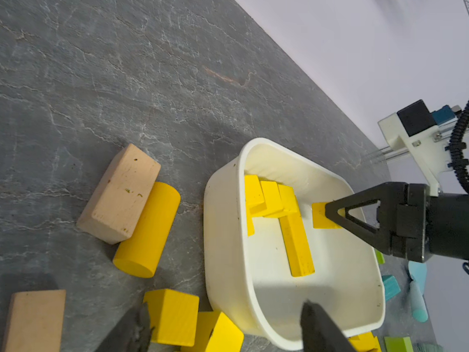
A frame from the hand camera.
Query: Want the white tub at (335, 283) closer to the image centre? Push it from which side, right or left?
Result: Right.
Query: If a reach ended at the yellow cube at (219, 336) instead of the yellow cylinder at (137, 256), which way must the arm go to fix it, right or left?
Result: Left.
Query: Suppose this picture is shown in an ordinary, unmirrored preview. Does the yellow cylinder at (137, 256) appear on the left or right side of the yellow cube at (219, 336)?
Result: Left.
